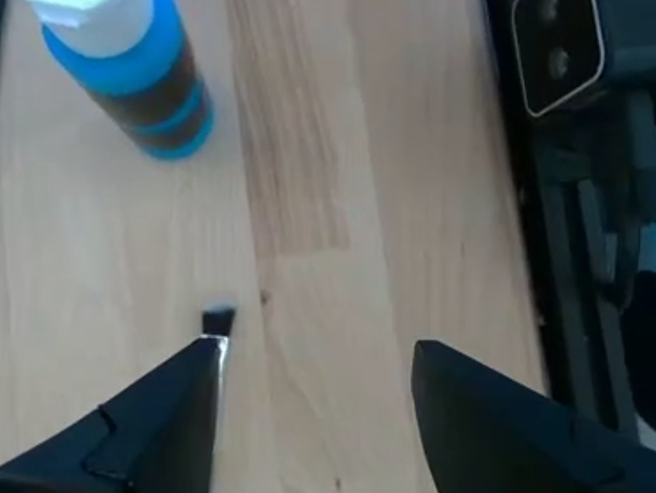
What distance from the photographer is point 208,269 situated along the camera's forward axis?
208mm

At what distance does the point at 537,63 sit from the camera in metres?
0.198

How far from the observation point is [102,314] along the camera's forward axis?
203 millimetres

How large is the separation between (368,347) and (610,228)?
0.286ft

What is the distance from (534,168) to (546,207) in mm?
15

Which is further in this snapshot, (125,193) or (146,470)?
(125,193)

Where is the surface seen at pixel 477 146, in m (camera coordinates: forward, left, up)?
(0.220, -0.054, 0.036)

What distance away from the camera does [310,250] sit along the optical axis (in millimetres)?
211

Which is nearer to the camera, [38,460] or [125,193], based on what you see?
[38,460]

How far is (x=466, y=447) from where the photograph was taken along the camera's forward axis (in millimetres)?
85

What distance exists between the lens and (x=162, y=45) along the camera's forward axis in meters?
0.141

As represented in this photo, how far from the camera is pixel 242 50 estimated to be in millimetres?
219

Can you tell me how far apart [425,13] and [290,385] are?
0.148 m

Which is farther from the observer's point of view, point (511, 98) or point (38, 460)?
point (511, 98)

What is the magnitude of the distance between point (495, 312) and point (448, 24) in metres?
0.109

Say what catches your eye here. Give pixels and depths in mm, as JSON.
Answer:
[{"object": "black frame rail", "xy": [576, 153], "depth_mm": 210}, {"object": "blue bottle", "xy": [123, 45], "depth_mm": 131}]

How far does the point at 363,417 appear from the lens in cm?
20.5

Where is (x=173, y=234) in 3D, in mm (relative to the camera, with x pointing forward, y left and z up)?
(209, 57, 5)
